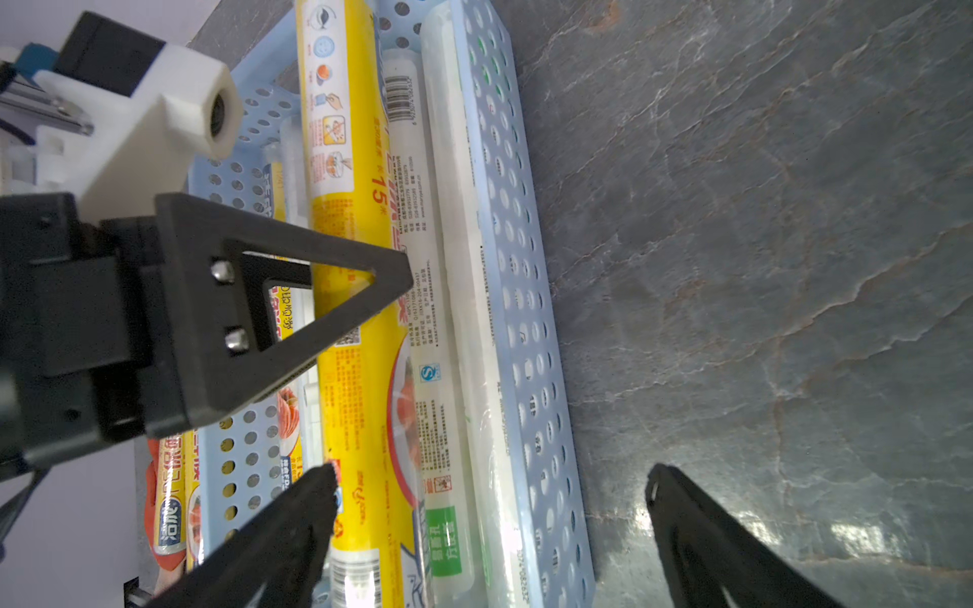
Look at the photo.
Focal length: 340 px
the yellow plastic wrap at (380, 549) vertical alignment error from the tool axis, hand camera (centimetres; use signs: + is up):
-5
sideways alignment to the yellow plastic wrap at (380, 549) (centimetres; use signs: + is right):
-4
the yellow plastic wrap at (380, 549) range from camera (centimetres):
13
